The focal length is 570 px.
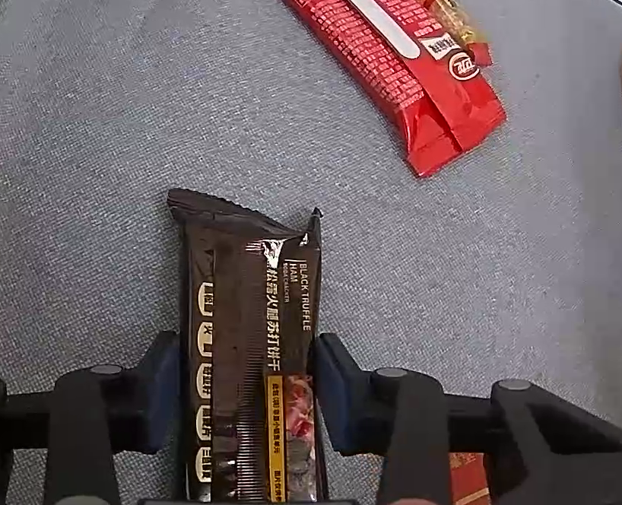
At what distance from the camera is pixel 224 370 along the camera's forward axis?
5.71 inches

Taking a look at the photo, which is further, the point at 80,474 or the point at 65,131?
the point at 65,131

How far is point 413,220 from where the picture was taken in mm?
214

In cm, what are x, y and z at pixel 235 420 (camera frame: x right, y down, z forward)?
(-1.9, 4.4, 14.2)

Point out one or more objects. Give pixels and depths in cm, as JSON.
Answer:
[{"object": "long red packet", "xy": [374, 37], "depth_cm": 22.3}, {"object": "black cracker packet", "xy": [245, 296], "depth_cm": 15.2}]

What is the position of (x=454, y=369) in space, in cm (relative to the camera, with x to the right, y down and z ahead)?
(5.3, 4.3, 20.0)

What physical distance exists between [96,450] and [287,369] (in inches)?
3.15

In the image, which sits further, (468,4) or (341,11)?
(468,4)

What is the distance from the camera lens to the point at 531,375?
0.21m

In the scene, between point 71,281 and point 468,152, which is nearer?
point 71,281

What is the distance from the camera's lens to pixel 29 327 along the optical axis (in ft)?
0.52

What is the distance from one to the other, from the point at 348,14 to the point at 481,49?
0.231 ft

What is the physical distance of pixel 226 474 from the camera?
13.8 centimetres

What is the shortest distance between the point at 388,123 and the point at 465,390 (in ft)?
0.36

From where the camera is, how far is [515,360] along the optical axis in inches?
8.20

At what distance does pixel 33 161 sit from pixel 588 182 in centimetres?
24.4

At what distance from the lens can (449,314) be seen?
0.21m

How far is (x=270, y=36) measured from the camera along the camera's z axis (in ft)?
0.73
